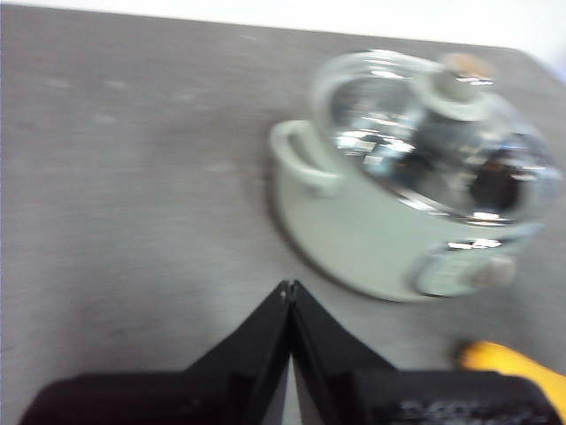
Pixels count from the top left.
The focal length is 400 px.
1. What is the distance between the camera and pixel [545, 71] in cm? A rough figure will do. Number only.
92
2. Say how far pixel [407, 222] is from pixel [545, 71]. (Unit: cm) A rough figure will do. Number only.
86
3. How far away from the viewer does pixel [515, 143] sit in cm? A rough figure will do. Number only.
40
4. I want the one farther from the camera, pixel [213, 97] or pixel [407, 222].
pixel [213, 97]
